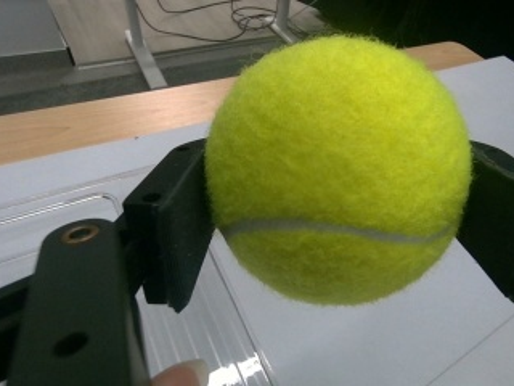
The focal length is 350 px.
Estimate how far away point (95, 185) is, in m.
0.281
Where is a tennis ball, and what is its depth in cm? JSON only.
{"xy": [339, 145], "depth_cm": 7.3}
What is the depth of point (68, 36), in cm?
158.6
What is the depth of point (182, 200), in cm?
8.2
